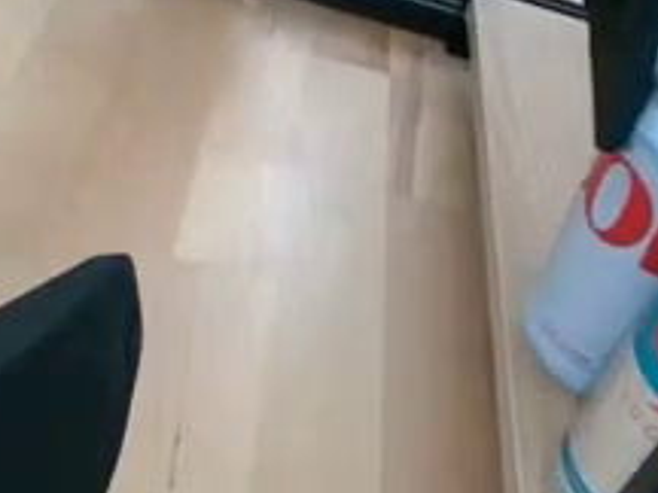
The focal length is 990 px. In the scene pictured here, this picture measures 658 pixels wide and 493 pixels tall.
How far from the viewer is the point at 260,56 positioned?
55.2 centimetres

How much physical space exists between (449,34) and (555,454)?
347 mm

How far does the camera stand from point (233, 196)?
459 millimetres

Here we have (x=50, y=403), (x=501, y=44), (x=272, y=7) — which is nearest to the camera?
(x=50, y=403)

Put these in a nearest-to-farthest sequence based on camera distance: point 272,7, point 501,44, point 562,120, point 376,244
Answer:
point 376,244 → point 562,120 → point 501,44 → point 272,7

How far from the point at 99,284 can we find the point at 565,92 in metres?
0.465

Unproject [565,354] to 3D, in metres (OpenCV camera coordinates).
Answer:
(0.082, 0.037, 0.347)

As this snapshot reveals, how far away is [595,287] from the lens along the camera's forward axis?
1.067 ft

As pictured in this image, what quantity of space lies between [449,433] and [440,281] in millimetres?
83

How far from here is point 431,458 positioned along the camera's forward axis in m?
0.383

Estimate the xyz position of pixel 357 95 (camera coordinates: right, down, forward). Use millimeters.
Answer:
(17, -84, 550)

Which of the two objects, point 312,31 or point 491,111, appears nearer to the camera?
point 491,111

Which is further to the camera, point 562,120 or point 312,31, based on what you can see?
point 312,31

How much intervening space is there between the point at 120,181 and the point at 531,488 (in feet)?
0.737

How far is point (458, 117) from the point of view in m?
0.561

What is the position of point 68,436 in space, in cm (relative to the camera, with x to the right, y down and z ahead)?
(-2.3, 1.7, 9.3)

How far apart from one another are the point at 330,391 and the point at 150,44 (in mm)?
234

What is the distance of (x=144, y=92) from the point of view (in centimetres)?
49.9

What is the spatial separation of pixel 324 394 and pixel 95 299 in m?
0.301

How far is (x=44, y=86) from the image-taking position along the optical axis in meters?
0.478

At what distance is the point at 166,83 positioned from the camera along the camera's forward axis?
508mm

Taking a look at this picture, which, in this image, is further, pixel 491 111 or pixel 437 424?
pixel 491 111

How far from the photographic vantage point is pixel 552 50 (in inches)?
22.09
